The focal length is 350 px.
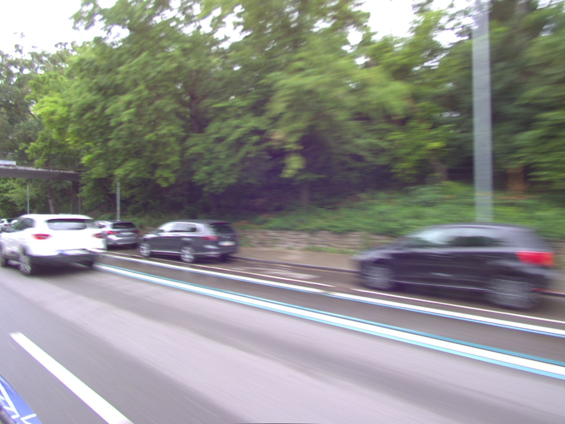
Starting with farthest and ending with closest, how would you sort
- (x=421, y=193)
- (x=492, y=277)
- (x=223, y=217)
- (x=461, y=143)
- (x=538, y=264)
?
(x=223, y=217)
(x=421, y=193)
(x=461, y=143)
(x=492, y=277)
(x=538, y=264)

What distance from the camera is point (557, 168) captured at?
35.7 feet

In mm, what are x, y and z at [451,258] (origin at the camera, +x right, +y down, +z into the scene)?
(3173, 856, 6647)

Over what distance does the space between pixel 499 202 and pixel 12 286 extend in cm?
1484

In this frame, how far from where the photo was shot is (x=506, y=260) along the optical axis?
19.8 feet

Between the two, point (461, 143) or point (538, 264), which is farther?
point (461, 143)

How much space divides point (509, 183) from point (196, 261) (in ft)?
41.4

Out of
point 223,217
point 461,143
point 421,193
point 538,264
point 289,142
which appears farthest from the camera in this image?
point 223,217

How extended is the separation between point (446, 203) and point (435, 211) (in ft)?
2.29

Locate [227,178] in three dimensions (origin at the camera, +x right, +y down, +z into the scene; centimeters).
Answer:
(-257, -152, 1628)

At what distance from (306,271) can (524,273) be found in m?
5.93

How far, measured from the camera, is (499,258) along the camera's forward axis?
611cm

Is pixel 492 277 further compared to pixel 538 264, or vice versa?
pixel 492 277

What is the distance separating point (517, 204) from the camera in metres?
12.3

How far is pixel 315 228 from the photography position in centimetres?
1481

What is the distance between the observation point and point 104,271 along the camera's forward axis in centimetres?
941

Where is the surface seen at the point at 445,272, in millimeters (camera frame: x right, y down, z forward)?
(3054, 1104, 6635)

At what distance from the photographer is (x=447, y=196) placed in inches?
554

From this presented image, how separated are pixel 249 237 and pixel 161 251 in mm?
5109

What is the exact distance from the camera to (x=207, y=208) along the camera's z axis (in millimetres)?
22333

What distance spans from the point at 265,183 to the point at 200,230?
41.4 ft

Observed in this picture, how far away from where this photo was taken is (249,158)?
18436 millimetres

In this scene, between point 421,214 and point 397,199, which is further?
point 397,199
